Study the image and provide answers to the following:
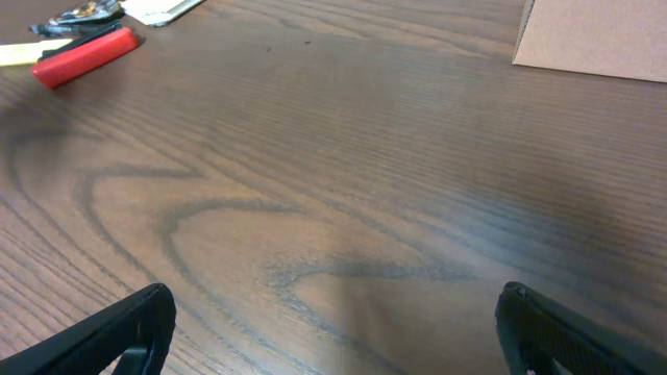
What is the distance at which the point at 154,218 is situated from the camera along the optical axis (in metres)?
0.241

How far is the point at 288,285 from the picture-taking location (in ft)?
0.653

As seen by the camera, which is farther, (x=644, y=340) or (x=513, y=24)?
(x=513, y=24)

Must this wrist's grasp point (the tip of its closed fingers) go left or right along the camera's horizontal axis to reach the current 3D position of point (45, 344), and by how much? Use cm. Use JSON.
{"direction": "left", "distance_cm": 5.2}

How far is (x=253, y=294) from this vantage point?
0.200 m

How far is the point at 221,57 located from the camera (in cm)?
32.9

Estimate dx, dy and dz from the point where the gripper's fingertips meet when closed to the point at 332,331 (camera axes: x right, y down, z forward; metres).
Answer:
(0.002, 0.044, 0.087)

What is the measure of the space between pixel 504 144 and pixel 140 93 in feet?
1.050

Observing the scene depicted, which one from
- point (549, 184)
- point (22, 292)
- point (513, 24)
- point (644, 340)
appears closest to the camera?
point (644, 340)

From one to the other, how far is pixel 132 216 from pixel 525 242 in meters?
0.260

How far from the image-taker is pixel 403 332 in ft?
0.577

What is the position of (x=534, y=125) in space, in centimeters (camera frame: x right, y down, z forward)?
(14.0, -4.2, 23.0)

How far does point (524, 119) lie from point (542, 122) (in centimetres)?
1.1

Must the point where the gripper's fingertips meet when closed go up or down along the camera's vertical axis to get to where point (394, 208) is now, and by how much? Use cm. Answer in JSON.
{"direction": "up", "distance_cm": 2.0}

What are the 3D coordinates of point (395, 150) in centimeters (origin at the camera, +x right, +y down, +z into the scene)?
(4.6, -2.5, 23.8)

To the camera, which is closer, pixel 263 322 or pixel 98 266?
pixel 263 322

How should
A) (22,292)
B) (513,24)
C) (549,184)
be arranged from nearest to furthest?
(549,184) < (22,292) < (513,24)

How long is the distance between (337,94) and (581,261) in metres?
0.198

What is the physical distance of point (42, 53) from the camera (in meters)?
0.366

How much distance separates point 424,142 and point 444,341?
0.423ft

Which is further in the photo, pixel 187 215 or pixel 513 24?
pixel 513 24

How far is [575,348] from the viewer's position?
2.55 inches

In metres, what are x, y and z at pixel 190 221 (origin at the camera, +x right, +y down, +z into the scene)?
(-0.097, 0.025, 0.234)

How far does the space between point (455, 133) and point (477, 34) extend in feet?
0.366

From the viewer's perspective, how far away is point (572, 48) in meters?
0.230

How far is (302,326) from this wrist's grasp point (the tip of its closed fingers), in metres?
0.101

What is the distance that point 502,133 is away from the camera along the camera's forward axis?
23.1 centimetres
